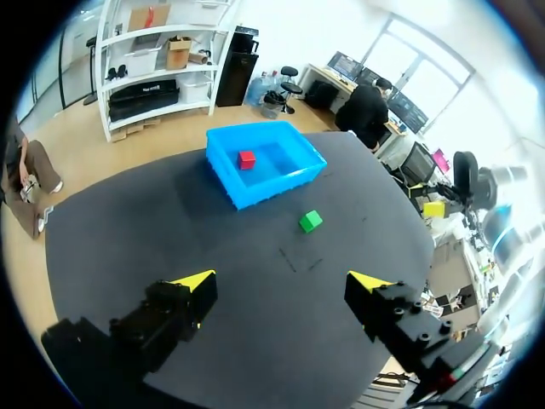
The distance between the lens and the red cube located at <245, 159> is 36.1 cm.
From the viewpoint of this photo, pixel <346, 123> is 174.3 cm away.
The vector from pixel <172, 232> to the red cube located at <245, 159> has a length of 20.5 cm.
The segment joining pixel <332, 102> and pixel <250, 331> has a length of 334.1 cm.
